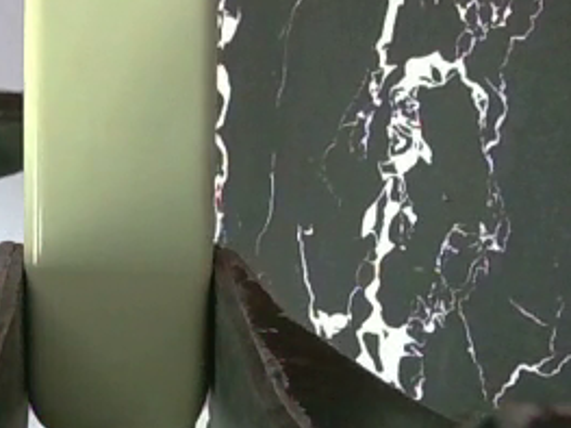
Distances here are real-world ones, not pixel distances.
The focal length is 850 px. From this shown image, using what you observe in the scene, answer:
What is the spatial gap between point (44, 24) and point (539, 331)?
24.2 centimetres

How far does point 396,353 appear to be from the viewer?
367mm

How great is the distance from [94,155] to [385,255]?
0.261m

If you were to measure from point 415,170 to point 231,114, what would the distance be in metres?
0.128

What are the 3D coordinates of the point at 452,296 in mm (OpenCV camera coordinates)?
(62, 31, 342)

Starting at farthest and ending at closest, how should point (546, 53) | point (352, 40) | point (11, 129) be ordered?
point (352, 40), point (546, 53), point (11, 129)

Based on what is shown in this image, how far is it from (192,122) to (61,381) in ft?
0.139

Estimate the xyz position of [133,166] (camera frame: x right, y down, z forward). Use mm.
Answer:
(-21, -7, 119)

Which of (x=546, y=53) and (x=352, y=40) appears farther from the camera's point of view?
(x=352, y=40)

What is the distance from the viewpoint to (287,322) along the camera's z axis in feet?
0.359

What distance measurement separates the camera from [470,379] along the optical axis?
13.33 inches

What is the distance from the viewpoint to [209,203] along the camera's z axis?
4.85 inches

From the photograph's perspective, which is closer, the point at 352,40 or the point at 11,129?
the point at 11,129

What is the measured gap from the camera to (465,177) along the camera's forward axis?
0.333m

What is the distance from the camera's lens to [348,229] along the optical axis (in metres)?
0.384

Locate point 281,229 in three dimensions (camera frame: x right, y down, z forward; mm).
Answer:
(-3, 7, 421)

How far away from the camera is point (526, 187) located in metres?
0.313

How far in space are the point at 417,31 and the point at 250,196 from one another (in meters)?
0.132

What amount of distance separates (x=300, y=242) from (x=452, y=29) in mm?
127

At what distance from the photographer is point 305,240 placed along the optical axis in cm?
40.7

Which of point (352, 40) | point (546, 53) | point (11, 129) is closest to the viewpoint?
point (11, 129)

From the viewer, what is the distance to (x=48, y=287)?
0.119 meters
